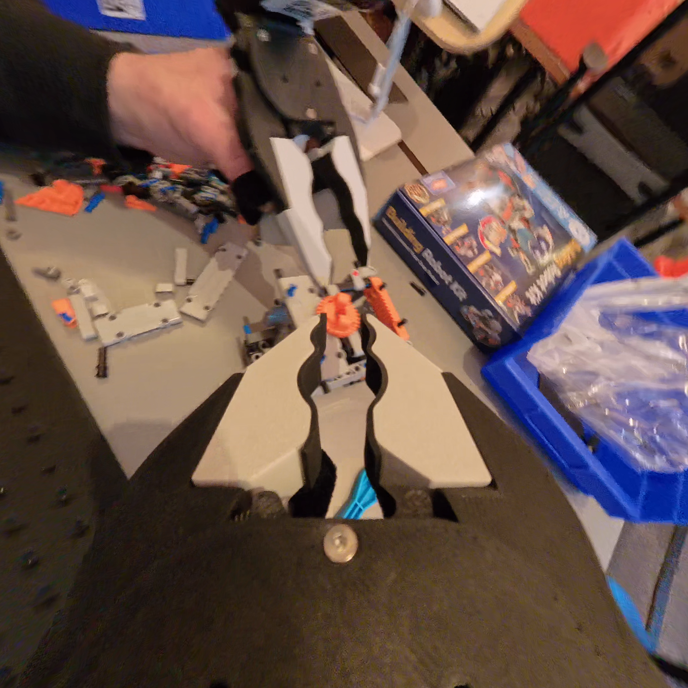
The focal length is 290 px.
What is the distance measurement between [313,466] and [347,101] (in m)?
0.560

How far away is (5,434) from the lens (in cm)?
17.5

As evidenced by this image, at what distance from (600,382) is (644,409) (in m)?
0.043

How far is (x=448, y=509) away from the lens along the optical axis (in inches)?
2.37

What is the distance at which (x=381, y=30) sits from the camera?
6.088 feet

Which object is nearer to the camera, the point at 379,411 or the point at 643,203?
the point at 379,411

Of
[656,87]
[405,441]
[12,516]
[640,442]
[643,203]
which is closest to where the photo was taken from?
[405,441]

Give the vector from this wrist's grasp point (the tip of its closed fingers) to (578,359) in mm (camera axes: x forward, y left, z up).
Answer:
(193, -280, -33)

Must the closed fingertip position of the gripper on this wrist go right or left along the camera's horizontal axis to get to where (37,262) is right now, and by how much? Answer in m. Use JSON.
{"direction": "left", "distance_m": 0.245}

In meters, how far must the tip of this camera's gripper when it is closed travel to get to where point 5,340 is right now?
0.228

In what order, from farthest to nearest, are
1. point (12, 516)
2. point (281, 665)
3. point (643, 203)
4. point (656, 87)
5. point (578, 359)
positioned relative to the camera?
1. point (643, 203)
2. point (656, 87)
3. point (578, 359)
4. point (12, 516)
5. point (281, 665)

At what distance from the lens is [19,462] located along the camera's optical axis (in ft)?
0.565

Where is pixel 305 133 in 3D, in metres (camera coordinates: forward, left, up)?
(0.206, 0.027, 0.150)

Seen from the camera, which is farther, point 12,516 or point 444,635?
point 12,516

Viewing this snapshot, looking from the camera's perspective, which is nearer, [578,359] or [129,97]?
[129,97]

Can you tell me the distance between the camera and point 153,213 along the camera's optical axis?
11.04 inches

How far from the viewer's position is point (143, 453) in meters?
0.211

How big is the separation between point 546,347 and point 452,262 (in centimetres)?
16.1

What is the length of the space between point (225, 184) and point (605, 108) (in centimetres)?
123.2

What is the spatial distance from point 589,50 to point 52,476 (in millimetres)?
1624

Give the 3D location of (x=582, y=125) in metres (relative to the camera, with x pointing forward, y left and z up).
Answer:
(0.955, -0.790, 0.722)

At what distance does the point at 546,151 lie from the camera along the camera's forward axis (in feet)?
3.442

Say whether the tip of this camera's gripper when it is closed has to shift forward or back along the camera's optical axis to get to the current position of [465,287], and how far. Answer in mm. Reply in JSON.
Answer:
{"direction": "forward", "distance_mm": 181}

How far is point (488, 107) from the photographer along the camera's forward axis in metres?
2.187

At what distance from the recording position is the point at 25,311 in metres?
0.208

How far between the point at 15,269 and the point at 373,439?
0.311 m

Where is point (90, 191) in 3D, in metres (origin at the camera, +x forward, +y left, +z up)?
(0.262, 0.229, 0.138)
